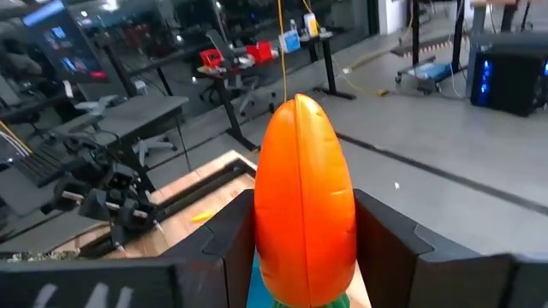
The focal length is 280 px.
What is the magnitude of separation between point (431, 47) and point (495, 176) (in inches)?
110.32

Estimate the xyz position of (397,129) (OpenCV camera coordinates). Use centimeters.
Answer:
(109.1, -22.9, 255.8)

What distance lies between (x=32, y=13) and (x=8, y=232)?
94.87 inches

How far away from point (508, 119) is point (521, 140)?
340mm

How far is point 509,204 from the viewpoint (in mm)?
1588

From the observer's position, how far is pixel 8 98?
2.827 m

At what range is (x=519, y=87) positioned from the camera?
2.261m

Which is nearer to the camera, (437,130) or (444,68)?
(437,130)

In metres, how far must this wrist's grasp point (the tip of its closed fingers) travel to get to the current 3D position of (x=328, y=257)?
0.028

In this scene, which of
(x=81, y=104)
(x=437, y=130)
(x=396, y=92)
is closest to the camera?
(x=437, y=130)

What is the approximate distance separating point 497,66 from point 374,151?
50.27 inches

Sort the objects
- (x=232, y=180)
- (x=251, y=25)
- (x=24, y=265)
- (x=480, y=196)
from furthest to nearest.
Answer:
1. (x=251, y=25)
2. (x=480, y=196)
3. (x=232, y=180)
4. (x=24, y=265)

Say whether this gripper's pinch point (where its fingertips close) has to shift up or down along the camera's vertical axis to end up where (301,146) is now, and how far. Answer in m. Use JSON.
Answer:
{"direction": "up", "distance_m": 0.021}

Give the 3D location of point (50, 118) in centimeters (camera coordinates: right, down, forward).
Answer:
(-251.0, -39.5, 302.2)

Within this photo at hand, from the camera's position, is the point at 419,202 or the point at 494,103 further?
the point at 494,103

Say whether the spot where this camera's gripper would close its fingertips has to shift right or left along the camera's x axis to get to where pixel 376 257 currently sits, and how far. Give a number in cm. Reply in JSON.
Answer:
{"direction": "right", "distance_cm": 1.8}

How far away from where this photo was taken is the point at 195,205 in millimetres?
845

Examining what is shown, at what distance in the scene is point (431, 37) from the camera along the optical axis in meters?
4.240

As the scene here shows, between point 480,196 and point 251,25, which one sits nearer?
point 480,196

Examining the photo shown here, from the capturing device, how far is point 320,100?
3553mm

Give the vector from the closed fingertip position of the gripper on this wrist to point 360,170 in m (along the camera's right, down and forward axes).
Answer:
(0.618, 0.108, 2.058)

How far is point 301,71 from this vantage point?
4714 millimetres

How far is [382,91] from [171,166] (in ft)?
8.443

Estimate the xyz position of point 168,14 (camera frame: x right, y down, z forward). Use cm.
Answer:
(-142.2, -179.7, 353.1)

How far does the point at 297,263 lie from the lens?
8.5 cm

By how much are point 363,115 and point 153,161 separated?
93.88 inches

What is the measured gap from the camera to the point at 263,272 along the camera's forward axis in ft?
0.315
